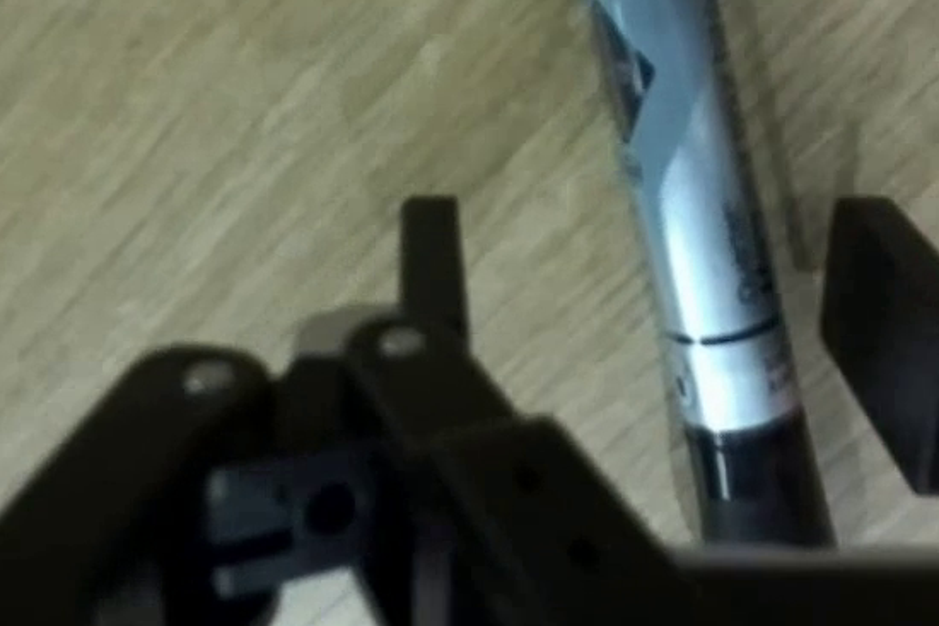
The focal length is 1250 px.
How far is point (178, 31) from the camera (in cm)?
17.3
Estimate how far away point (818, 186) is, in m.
0.174
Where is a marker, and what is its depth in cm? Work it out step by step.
Location: (678, 79)
Opposite edges: (621, 128), (733, 104)
Size in pixels = √((733 - 621)² + (128 - 104)²) = 115 px
Physical size ≈ 1.4 cm
Distance = focal length × physical size / size in pixels = 1250 × 1.4 / 115 = 15.2 cm
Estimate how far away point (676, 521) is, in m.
0.190
